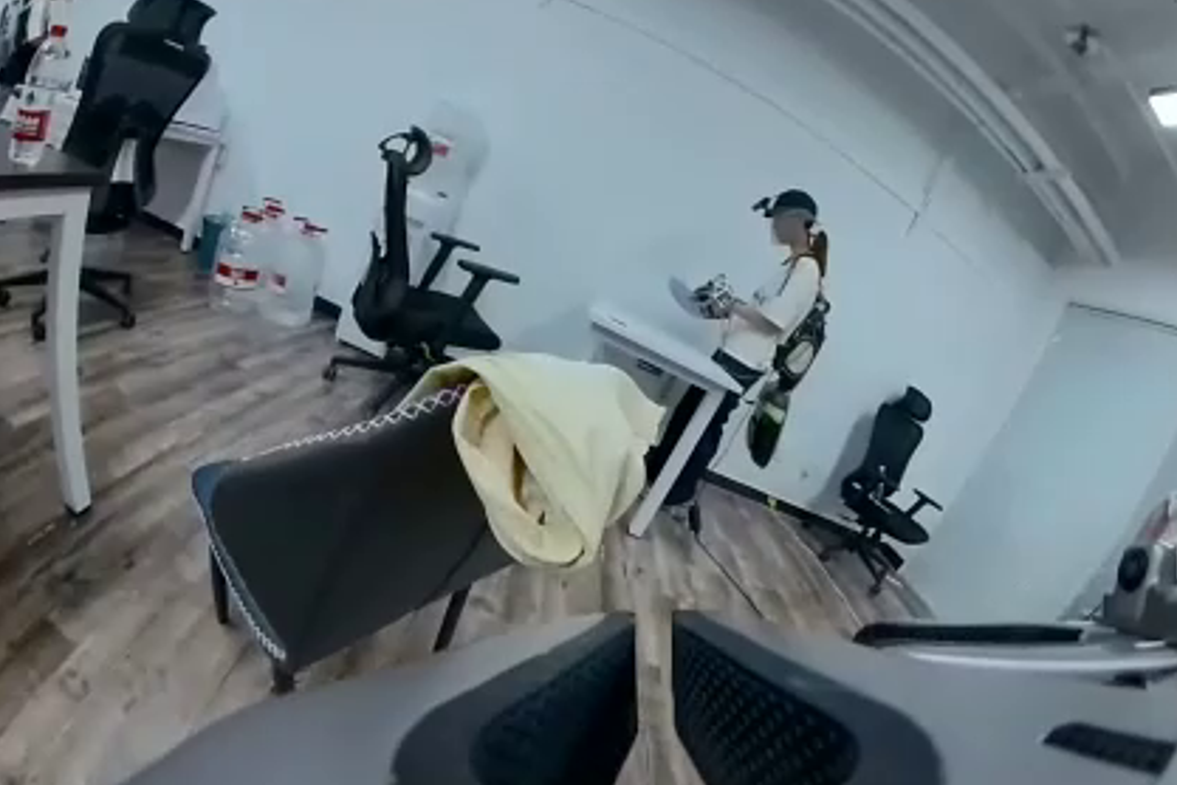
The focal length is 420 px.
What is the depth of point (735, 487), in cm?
262.5
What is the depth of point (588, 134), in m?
1.921
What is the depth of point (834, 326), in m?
2.357
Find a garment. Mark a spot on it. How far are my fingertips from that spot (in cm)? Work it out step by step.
Where the fingertips would meet: pixel (679, 604), depth ≈ 11.0 cm
Garment: pixel (551, 436), depth ≈ 25.4 cm
Forward = object depth − fingertip depth = 25.4 − 11.0 = 14.4 cm
Right of the fingertips ≈ -6.8 cm
Down from the fingertips ≈ -3.7 cm
Distance = √(forward² + right² + down²) = √(14.4² + (-6.8)² + (-3.7)²) = 16.3 cm
